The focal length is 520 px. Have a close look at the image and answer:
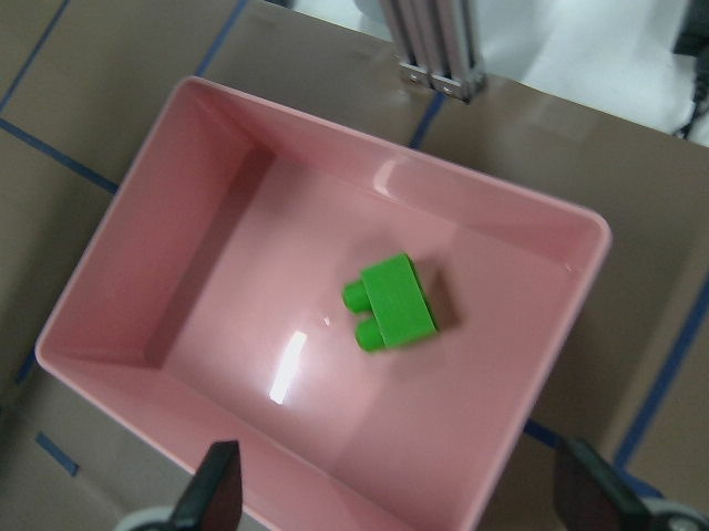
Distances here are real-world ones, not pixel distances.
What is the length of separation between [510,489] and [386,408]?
0.101 m

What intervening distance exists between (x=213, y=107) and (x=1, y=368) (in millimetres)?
343

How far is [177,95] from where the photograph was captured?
38.9 cm

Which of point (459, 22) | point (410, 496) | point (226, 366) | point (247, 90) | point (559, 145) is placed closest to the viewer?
point (459, 22)

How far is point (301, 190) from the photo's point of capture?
0.447m

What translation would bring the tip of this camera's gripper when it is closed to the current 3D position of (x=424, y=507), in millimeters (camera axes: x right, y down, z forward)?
(36, 114, 204)

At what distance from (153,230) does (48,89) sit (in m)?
0.286

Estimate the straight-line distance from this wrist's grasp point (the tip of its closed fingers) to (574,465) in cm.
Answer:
5.3

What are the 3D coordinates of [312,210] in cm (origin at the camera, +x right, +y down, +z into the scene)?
(-3.7, -4.7, 43.9)

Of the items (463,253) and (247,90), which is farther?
(247,90)

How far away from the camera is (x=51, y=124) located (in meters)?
0.558

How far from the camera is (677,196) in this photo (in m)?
0.360

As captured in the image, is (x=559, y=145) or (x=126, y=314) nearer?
(x=559, y=145)

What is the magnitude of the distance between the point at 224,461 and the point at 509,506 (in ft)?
0.929

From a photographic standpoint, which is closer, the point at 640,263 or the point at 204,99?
the point at 640,263

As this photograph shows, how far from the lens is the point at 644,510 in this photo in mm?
110

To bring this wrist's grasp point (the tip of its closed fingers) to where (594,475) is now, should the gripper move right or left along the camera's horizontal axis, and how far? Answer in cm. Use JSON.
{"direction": "right", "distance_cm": 4.5}

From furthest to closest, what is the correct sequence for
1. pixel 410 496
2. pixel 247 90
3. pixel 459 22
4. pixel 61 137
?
1. pixel 61 137
2. pixel 247 90
3. pixel 410 496
4. pixel 459 22

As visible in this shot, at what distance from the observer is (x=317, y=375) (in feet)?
1.336

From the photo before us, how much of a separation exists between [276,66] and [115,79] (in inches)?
7.43

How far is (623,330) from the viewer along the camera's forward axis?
35.3cm

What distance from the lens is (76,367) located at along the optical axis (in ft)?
1.259

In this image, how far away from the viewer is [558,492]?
143 millimetres

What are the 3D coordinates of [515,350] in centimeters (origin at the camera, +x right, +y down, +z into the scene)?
(11.3, 6.1, 36.8)

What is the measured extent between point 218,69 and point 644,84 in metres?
0.391

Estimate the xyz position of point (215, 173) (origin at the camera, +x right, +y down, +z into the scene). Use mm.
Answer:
(-126, -83, 460)

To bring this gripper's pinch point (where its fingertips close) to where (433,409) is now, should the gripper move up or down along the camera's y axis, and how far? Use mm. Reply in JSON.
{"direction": "down", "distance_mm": 48}
